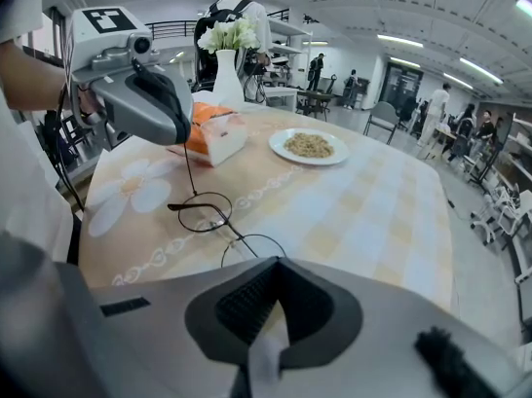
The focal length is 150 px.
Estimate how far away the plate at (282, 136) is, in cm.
28.7
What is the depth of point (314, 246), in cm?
12.9
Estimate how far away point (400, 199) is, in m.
0.18
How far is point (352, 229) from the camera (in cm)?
14.5
